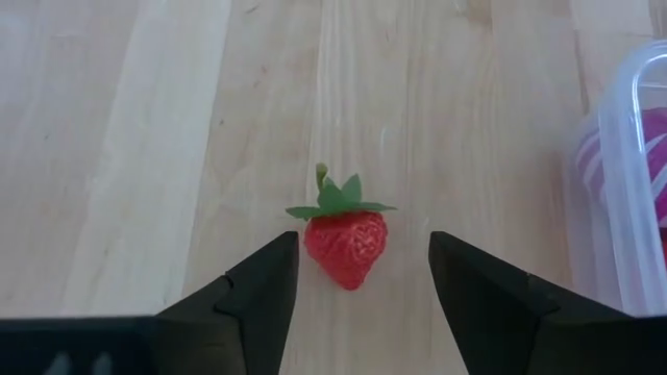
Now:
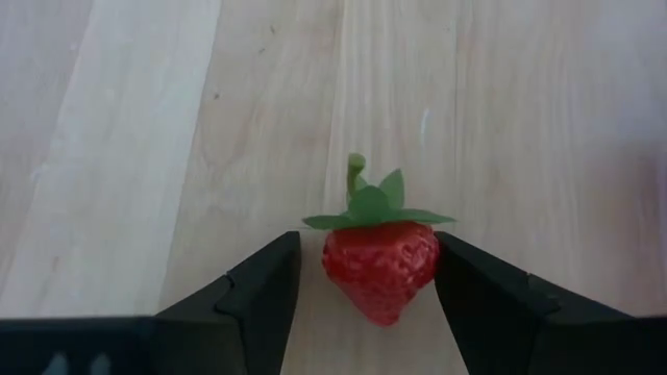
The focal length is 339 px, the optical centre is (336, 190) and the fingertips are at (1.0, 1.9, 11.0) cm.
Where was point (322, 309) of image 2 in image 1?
[305, 281]
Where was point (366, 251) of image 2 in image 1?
[332, 233]
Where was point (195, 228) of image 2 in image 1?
[209, 224]
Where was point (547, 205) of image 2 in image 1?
[478, 199]
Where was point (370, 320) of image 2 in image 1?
[339, 285]
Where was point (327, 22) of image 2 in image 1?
[306, 60]
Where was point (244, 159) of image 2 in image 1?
[244, 170]
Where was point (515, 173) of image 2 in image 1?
[453, 174]
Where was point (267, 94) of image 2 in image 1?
[261, 118]
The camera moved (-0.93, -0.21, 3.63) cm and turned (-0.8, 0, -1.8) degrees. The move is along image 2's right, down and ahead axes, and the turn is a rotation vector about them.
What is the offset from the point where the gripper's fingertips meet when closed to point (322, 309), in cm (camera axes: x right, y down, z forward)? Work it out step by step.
In image 1: (305, 281)
Lens distortion: small
Corrected for the turn = (305, 281) rotated by (0.8, 0, 1.8) degrees = (302, 275)
Shift in y = 275 - 309 = -34 px
Pixels from centre = 275 - 190 = 85 px
Depth = (focal length * move down - pixels from centre * move ahead) / shift = (339 * (-0.21) - 85 * 3.63) / (-34) = (-71.19 - 308.55) / (-34) = -379.74 / (-34) = 11.2 cm
Right of the camera = (x - centre x) * depth / focal length = (322 - 336) * 11.2 / 339 = -0.5 cm
Down from the camera = (y - centre y) * depth / focal length = (309 - 190) * 11.2 / 339 = 3.9 cm
Offset = (right, down, depth) - fingertips = (-0.5, 3.9, 11.2) - (1.0, 1.9, 11.0) = (-1.5, 2.0, 0.2) cm
If I closed now, would that point be between the fingertips? no
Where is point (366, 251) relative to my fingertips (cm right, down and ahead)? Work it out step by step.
In image 1: (332, 233)
Lens distortion: small
Corrected for the turn = (332, 233) rotated by (0.8, 0, 1.8) degrees = (331, 228)
Shift in x = 331 - 366 = -35 px
Pixels from centre = 331 - 336 = -5 px
Depth = (focal length * move right - pixels from centre * move ahead) / shift = (339 * (-0.93) - (-5) * 3.63) / (-35) = (-315.27 - (-18.15)) / (-35) = -297.12 / (-35) = 8.5 cm
Right of the camera = (x - centre x) * depth / focal length = (366 - 336) * 8.5 / 339 = 0.8 cm
Down from the camera = (y - centre y) * depth / focal length = (251 - 190) * 8.5 / 339 = 1.5 cm
Offset = (right, down, depth) - fingertips = (0.8, 1.5, 8.5) - (1.0, 1.9, 11.0) = (-0.2, -0.4, -2.5) cm
If I closed now, would that point be between the fingertips? maybe
